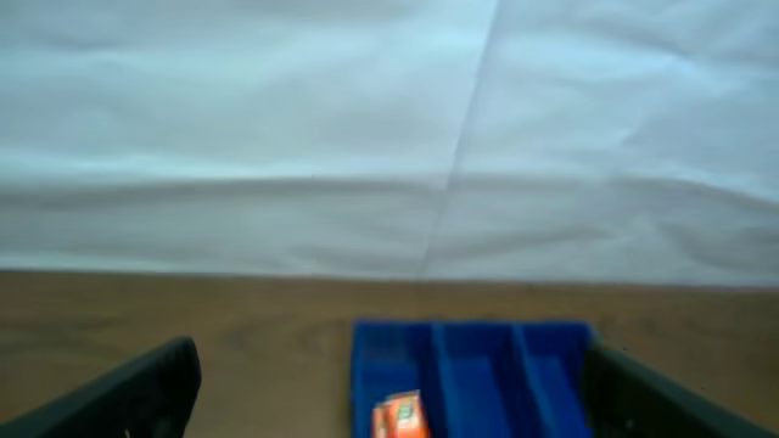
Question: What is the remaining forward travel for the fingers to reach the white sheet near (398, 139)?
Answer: 0.351 m

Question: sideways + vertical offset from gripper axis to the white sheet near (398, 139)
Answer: left: 0.004 m, down: 0.039 m

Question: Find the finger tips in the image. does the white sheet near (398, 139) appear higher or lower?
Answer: higher

